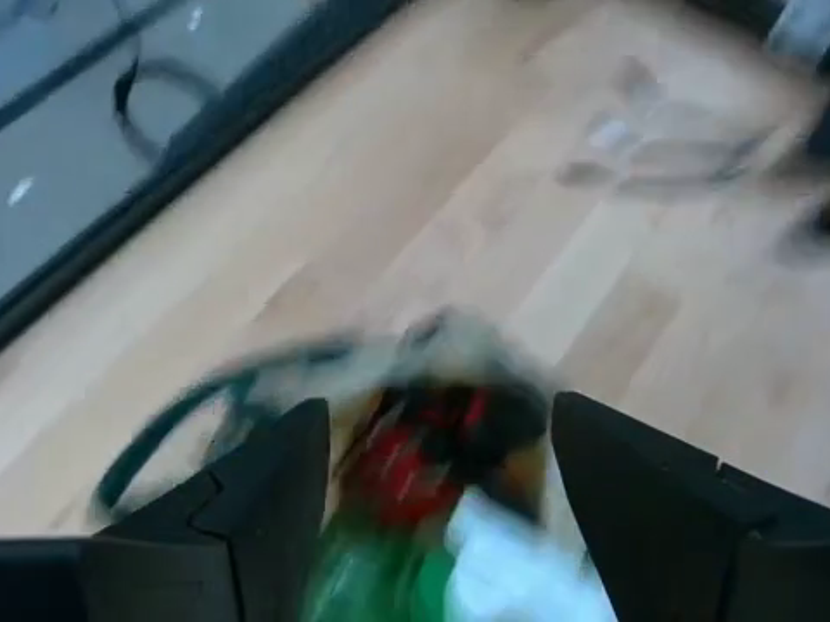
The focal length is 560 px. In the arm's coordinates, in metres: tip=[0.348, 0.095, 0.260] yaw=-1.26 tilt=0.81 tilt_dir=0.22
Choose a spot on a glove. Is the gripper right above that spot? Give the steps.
Glove: at (415, 453)
Spot straight below the gripper: (374, 514)
Error right in the picture ≈ 0.019 m
Error up in the picture ≈ 0.027 m
Picture right, in the arm's axes = (cos(yaw), sin(yaw)) = (cos(-1.26), sin(-1.26)) = (0.306, -0.952)
Picture up, in the arm's axes = (-sin(yaw), cos(yaw)) = (0.952, 0.306)
Move = error right × picture right + error up × picture up = 0.019 × (0.306, -0.952) + 0.027 × (0.952, 0.306) = (0.032, -0.010) m
Target = tip + move = (0.348, 0.095) + (0.032, -0.010) = (0.380, 0.085) m
Length of the move = √(0.032² + (-0.010)²) = 0.034 m
Lined up (within 0.02 m)? 0.034 ≥ 0.02, so no
